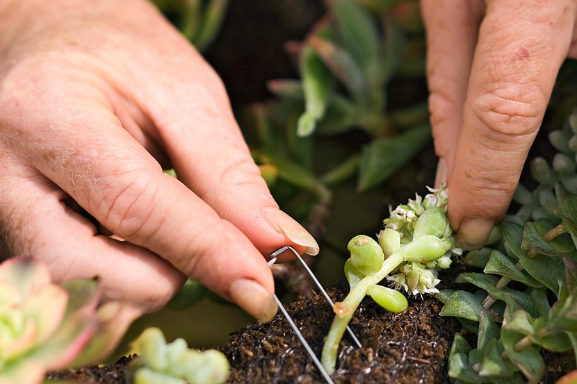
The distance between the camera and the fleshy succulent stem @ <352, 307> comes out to 40.6 centimetres.
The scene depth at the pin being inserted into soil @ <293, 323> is 40.5 centimetres.
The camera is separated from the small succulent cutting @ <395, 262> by 41.3 centimetres.
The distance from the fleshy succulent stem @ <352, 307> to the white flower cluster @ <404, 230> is 4.0 centimetres.
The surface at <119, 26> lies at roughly 47.2 centimetres from the camera.
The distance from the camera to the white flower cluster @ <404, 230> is 42.8 centimetres.
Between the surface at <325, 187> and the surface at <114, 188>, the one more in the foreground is the surface at <114, 188>.
